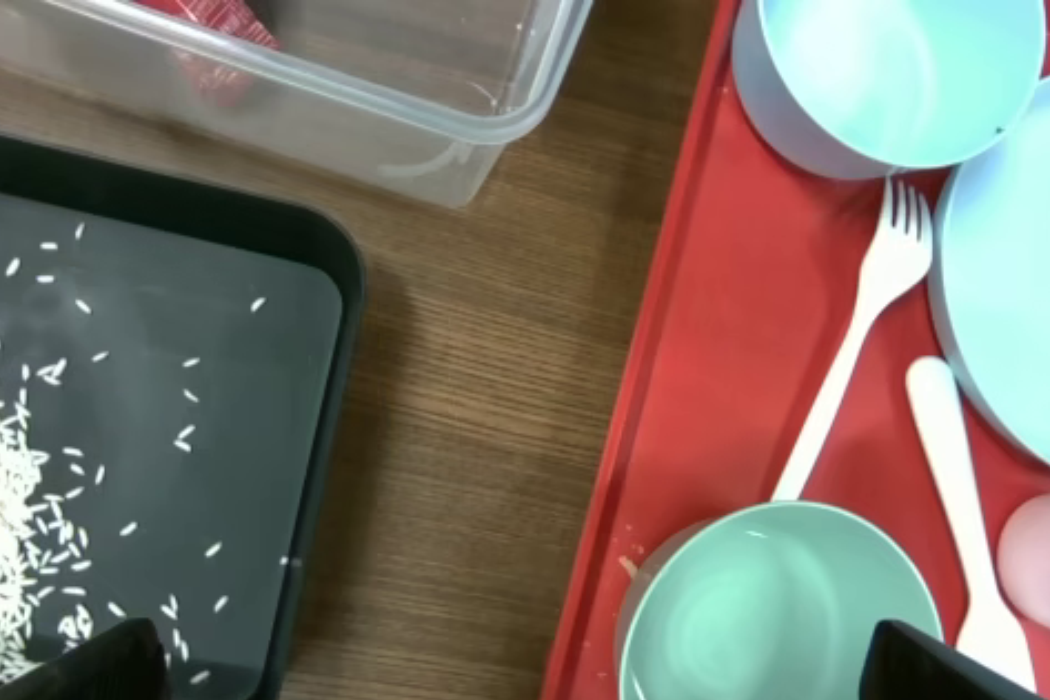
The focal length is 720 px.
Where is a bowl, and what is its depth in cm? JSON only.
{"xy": [886, 85], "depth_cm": 31.1}
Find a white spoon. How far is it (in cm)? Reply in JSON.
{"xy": [991, 643], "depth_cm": 30.0}
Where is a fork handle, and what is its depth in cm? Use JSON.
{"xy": [813, 436], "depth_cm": 29.2}
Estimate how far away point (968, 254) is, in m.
0.312
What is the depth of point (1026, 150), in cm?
32.0
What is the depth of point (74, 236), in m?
0.254
